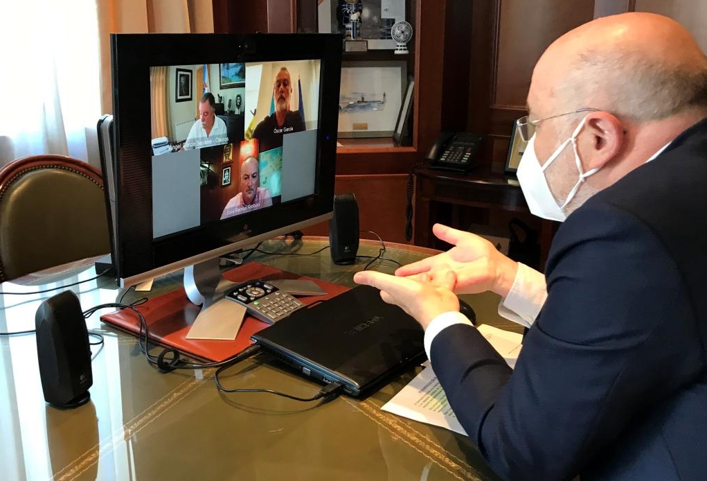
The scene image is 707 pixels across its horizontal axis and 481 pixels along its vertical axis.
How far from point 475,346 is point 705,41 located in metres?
1.70

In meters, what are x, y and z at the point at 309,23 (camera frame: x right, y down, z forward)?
(-0.17, -0.84, 2.71)

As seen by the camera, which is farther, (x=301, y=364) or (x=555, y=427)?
(x=301, y=364)

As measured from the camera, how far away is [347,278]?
166cm

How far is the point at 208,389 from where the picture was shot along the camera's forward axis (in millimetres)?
1145

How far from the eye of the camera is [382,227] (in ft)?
9.32

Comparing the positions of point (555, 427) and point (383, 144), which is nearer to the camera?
point (555, 427)

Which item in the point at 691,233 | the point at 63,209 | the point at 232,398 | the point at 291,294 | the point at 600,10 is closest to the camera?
the point at 691,233

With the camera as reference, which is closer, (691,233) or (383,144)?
(691,233)

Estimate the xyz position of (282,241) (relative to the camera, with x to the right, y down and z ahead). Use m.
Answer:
(-0.20, 0.00, 1.97)

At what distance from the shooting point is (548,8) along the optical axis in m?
2.67

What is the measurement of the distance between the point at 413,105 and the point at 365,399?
1.85 m

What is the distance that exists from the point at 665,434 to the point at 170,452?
2.12 feet

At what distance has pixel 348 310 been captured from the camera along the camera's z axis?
1363 mm

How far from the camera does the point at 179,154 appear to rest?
1.29 m

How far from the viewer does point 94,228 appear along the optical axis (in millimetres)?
1953

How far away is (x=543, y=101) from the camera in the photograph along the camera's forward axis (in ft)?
3.40

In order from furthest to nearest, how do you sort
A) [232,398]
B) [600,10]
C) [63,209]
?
[600,10] > [63,209] > [232,398]

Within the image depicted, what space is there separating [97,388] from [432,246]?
6.37 feet

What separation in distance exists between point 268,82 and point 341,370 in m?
0.63

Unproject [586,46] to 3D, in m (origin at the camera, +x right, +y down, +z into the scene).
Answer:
(0.32, -0.27, 0.96)

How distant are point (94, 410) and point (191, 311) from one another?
365mm

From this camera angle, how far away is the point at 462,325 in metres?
1.06
